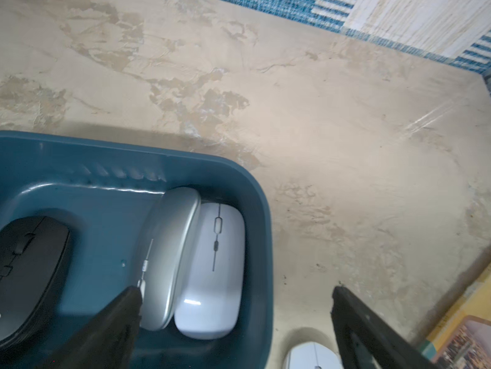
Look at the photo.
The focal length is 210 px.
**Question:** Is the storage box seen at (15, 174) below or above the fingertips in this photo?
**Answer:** above

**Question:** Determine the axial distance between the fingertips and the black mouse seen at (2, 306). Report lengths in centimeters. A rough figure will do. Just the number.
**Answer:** 3

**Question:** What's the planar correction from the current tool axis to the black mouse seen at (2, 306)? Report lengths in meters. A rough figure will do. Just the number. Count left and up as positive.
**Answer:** (0.17, -0.05)

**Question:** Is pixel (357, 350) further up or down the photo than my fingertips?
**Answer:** down

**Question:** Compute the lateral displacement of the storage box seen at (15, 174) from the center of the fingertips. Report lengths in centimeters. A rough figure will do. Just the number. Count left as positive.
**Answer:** 20

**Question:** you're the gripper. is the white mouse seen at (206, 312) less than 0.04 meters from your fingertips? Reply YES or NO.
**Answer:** NO

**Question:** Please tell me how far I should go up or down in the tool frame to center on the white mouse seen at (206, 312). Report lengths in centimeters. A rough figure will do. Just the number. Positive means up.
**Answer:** -8

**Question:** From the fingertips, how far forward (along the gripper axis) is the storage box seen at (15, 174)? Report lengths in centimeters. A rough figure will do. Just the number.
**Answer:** 10

